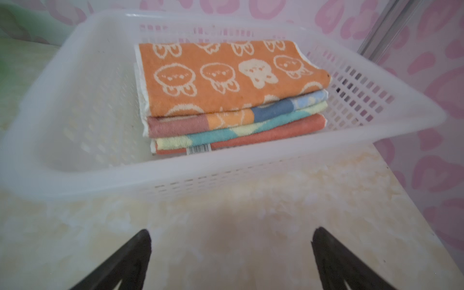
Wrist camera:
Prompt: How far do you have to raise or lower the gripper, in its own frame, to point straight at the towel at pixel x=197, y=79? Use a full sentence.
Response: From the hand camera's perspective, the towel at pixel x=197, y=79 is offset from the gripper centerline by 63mm up.

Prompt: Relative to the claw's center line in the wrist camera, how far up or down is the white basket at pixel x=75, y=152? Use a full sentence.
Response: Measured in the wrist cam image, the white basket's vertical distance from the end effector's aim line is 37mm up.

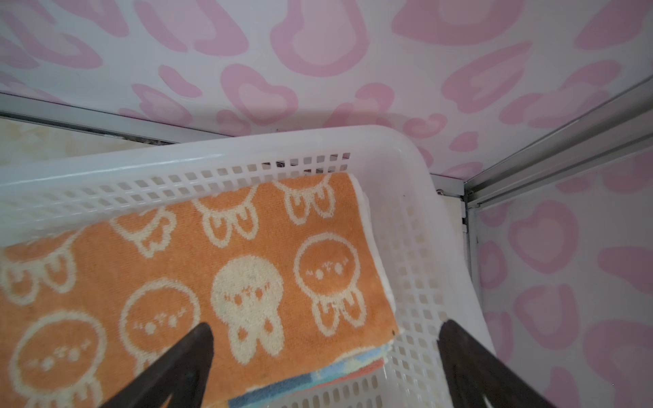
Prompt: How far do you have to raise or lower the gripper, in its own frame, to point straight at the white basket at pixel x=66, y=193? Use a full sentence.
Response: From the hand camera's perspective, the white basket is offset from the gripper centerline by 29mm up.

